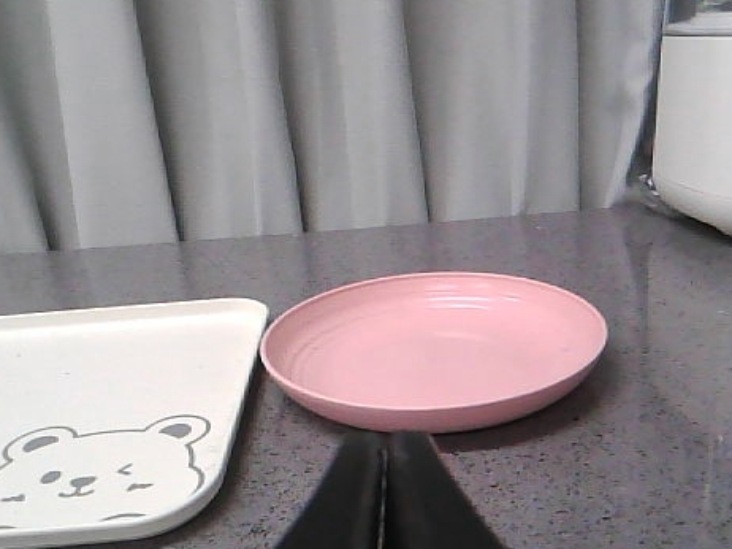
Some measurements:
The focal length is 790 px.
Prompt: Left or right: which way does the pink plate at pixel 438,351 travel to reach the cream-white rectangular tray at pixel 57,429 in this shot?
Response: Left.

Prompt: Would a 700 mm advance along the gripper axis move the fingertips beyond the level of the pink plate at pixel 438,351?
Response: Yep.

